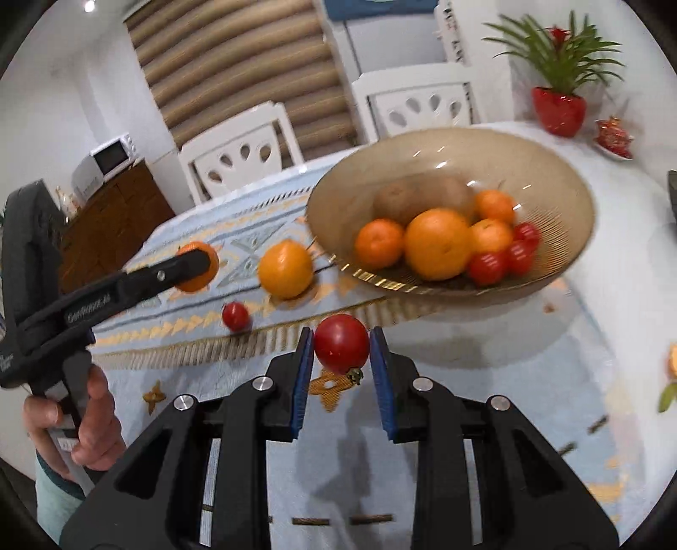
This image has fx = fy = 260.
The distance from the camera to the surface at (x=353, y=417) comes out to 15.8 centimeters.
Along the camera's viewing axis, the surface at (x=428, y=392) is 7.4 centimeters out.
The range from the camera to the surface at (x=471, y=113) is 58.4 centimeters.
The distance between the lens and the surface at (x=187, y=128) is 146.2 centimeters.
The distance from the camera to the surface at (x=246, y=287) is 29.1 centimeters.
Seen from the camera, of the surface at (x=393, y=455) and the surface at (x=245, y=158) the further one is the surface at (x=245, y=158).
